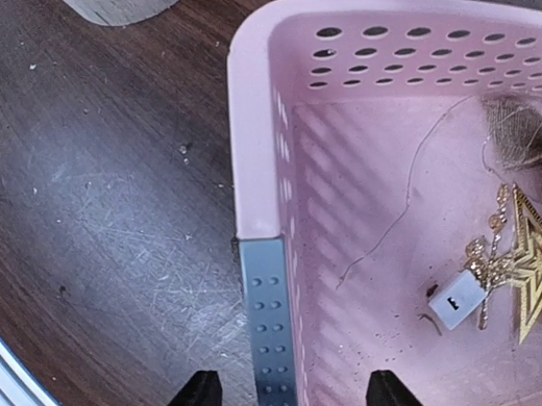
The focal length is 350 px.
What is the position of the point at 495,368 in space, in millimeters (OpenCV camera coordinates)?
(131, 98, 163)

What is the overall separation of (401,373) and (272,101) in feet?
0.52

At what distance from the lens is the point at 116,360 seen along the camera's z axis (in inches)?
7.01

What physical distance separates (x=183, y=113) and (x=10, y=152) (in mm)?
120

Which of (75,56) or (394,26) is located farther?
(75,56)

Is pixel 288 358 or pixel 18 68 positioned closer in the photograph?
pixel 288 358

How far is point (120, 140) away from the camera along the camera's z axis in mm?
175

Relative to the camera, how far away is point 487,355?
164 millimetres

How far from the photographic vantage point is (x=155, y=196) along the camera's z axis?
0.572 ft

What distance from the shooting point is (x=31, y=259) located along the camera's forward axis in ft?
0.59

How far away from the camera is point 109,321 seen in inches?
6.99

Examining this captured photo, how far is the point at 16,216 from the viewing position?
180mm

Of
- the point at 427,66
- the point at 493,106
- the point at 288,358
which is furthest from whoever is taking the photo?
the point at 493,106

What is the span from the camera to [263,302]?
0.286ft

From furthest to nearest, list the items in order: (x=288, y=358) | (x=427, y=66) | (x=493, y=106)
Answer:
1. (x=493, y=106)
2. (x=427, y=66)
3. (x=288, y=358)

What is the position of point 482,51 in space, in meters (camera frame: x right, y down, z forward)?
(0.079, -0.057, 0.108)

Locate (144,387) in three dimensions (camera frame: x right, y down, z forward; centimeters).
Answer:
(-7.5, 10.7, 17.8)

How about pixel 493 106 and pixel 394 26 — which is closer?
pixel 394 26

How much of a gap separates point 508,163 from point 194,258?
174mm

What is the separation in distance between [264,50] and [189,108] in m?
0.10

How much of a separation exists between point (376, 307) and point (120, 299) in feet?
0.45

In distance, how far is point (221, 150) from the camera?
0.565ft

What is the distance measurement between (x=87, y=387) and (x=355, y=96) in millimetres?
229
